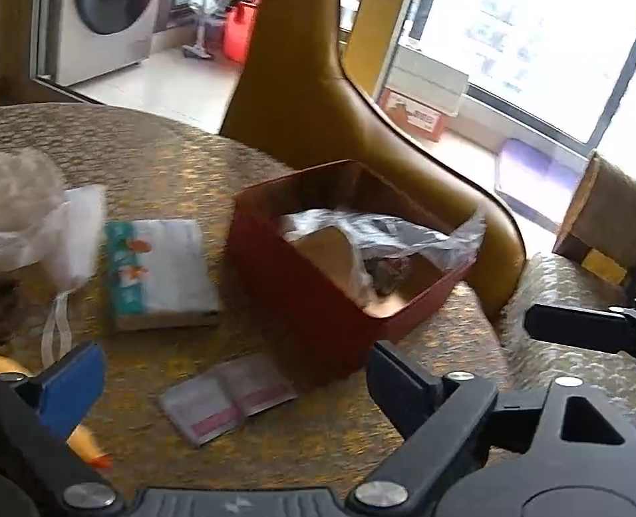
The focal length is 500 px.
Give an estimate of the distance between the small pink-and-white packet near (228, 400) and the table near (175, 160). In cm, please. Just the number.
32.4
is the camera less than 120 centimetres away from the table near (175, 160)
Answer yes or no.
Yes
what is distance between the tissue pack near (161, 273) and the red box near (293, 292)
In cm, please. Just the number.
11.0
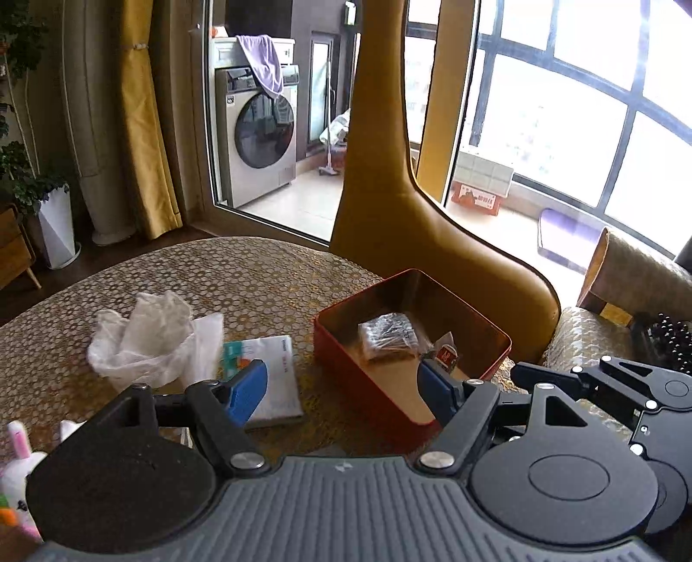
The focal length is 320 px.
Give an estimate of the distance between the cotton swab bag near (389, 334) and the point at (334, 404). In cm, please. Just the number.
10.8
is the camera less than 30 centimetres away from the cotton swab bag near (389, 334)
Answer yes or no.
No
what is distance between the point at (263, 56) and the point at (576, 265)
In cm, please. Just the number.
219.4
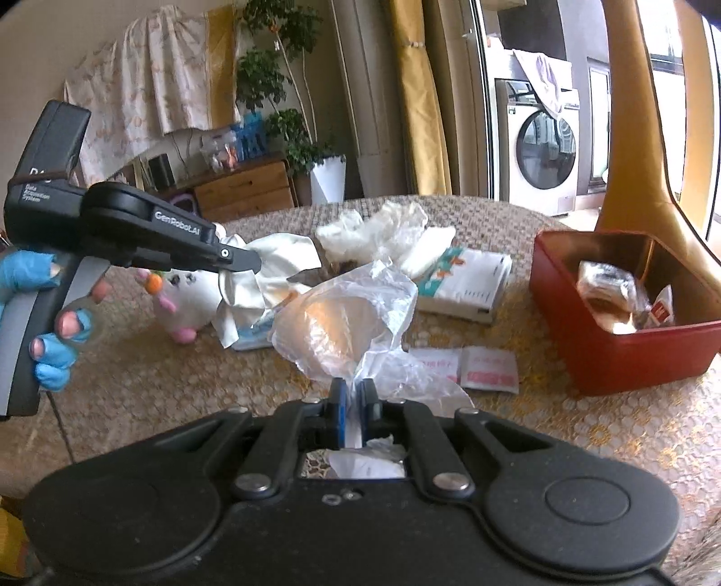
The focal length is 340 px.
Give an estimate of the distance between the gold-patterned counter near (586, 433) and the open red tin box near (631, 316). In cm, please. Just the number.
16.5
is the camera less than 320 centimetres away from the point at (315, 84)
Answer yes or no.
Yes
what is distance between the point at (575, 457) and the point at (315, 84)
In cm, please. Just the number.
194.1
